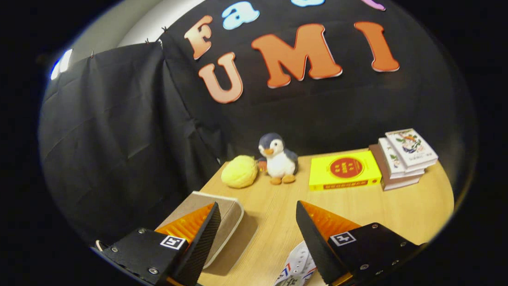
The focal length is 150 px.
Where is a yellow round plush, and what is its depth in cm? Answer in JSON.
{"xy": [239, 171], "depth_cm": 63.1}
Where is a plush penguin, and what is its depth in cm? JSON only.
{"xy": [280, 157], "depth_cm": 59.8}
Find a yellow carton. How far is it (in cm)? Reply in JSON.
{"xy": [342, 170], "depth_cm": 48.7}
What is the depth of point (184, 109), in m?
1.074
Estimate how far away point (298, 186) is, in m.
0.551
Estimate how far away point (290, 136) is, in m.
0.848
